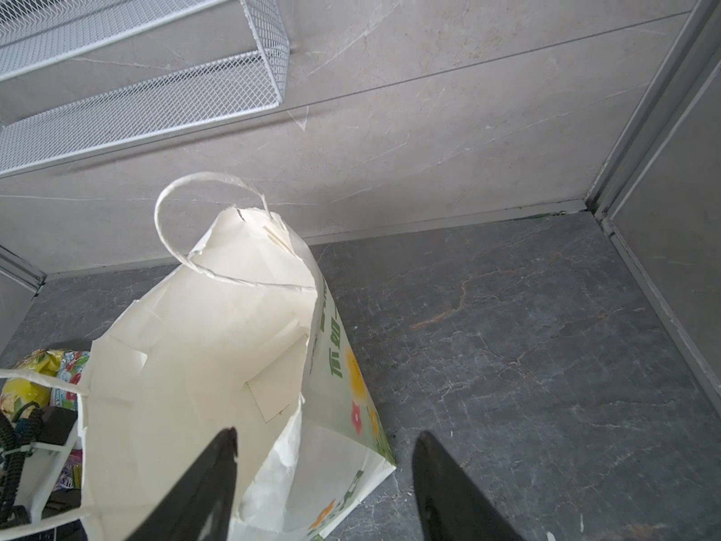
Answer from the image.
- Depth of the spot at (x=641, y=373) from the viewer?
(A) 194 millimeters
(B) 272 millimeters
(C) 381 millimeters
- (C)
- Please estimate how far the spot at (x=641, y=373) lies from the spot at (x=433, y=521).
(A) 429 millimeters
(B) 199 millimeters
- (A)
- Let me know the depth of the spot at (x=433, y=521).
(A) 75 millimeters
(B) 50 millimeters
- (A)
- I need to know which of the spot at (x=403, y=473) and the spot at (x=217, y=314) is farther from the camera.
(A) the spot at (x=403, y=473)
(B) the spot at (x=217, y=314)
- (A)
